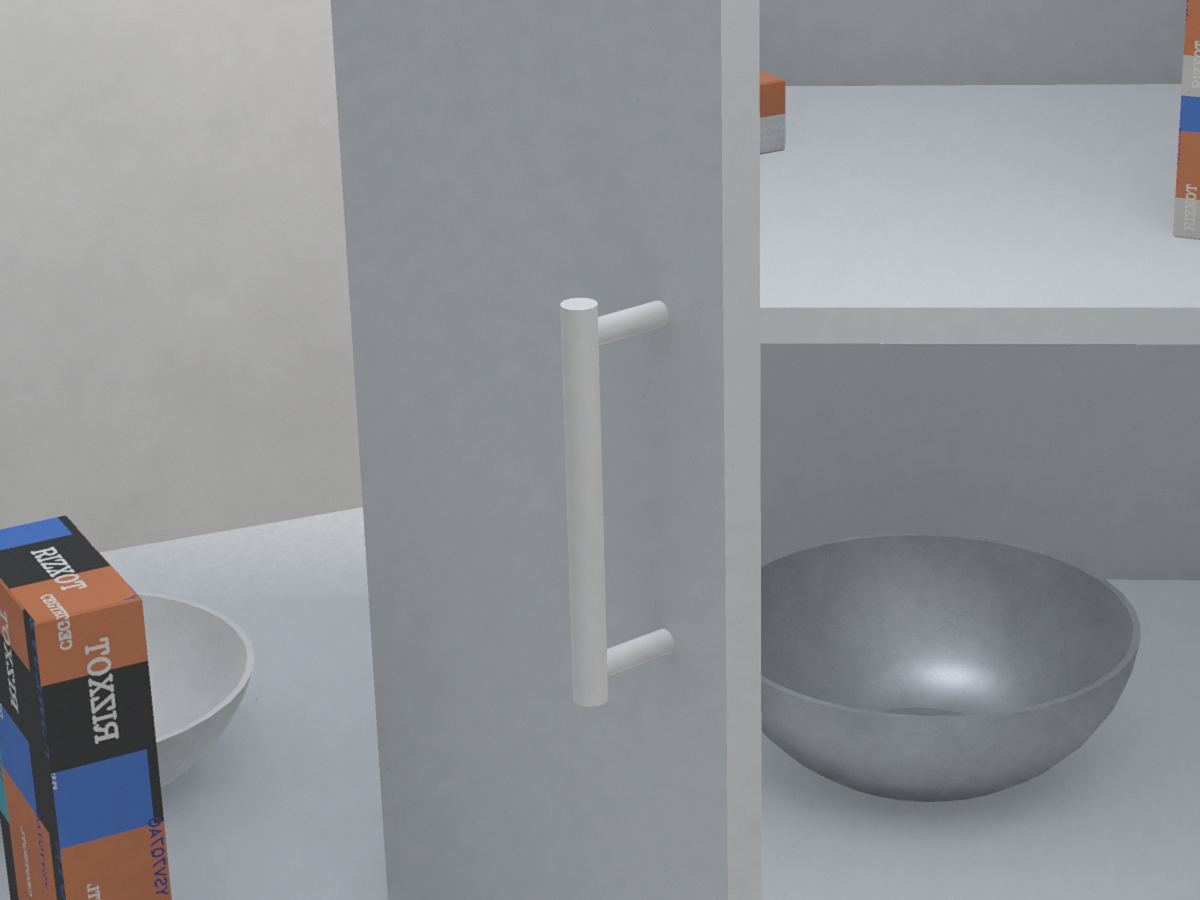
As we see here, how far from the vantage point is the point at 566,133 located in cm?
81.0

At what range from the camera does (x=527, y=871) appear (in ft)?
3.087

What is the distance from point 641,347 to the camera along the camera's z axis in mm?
807

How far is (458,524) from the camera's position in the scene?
919 millimetres

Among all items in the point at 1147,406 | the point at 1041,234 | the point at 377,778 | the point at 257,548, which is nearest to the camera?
the point at 1041,234

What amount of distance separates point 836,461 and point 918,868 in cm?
28.0

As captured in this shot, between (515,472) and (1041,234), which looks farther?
(1041,234)

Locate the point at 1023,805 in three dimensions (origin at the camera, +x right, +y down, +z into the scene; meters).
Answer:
(0.174, 0.146, 1.103)

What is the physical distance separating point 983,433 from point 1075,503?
0.058 m

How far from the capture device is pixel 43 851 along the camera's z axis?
1.003 m

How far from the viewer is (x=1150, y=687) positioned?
1.197m

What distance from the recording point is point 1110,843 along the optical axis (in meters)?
1.074

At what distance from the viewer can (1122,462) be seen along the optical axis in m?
1.278

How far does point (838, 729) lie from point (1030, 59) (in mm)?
339

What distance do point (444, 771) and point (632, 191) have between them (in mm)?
271

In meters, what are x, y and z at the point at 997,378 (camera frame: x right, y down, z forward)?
(0.188, -0.034, 1.267)

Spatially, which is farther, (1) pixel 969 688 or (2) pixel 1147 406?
(2) pixel 1147 406
